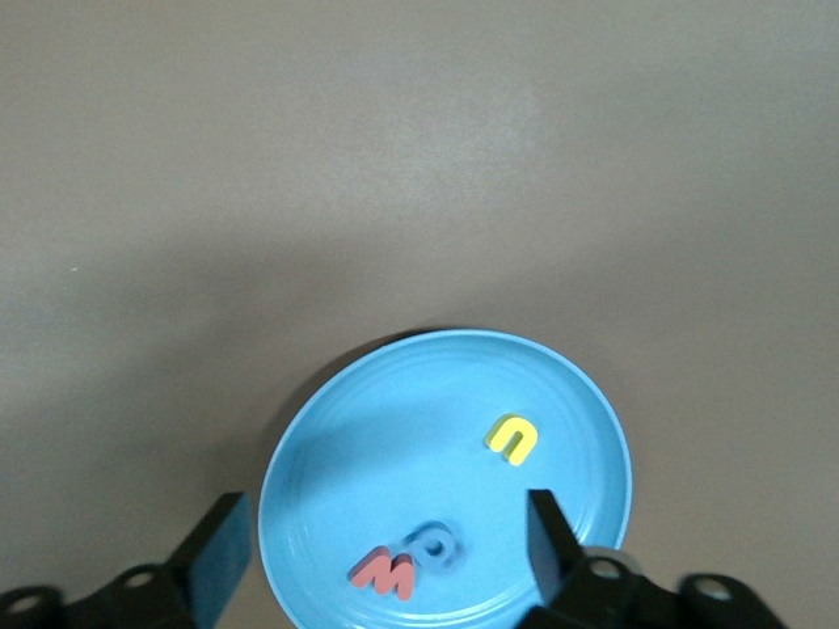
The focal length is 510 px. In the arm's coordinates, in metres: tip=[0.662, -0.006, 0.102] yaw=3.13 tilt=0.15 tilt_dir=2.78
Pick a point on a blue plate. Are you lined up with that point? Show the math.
Blue plate: pixel (383, 457)
Going straight down, the gripper lands at: (371, 400)
Gap right in the picture ≈ 0.005 m
Gap up in the picture ≈ -0.033 m
Picture right, in the arm's axes = (cos(yaw), sin(yaw)) = (cos(3.13), sin(3.13)) = (-1.000, 0.012)
Picture up, in the arm's axes = (-sin(yaw), cos(yaw)) = (-0.012, -1.000)
Move = gap right × picture right + gap up × picture up = 0.005 × (-1.000, 0.012) + (-0.033) × (-0.012, -1.000) = (-0.005, 0.033) m
Goal = tip + move = (0.662, -0.006) + (-0.005, 0.033) = (0.657, 0.027) m
Length of the move = √((-0.005)² + 0.033²) = 0.033 m
Lined up (within 0.02 m)? 0.033 ≥ 0.02, so no
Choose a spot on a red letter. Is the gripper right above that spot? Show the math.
Red letter: pixel (374, 569)
Going straight down, the gripper lands at: (371, 400)
Gap right in the picture ≈ -0.001 m
Gap up in the picture ≈ -0.095 m
Picture right, in the arm's axes = (cos(yaw), sin(yaw)) = (cos(3.13), sin(3.13)) = (-1.000, 0.012)
Picture up, in the arm's axes = (-sin(yaw), cos(yaw)) = (-0.012, -1.000)
Move = gap right × picture right + gap up × picture up = -0.001 × (-1.000, 0.012) + (-0.095) × (-0.012, -1.000) = (0.002, 0.095) m
Goal = tip + move = (0.662, -0.006) + (0.002, 0.095) = (0.664, 0.089) m
Length of the move = √(0.002² + 0.095²) = 0.095 m
Lined up (within 0.02 m)? 0.095 ≥ 0.02, so no
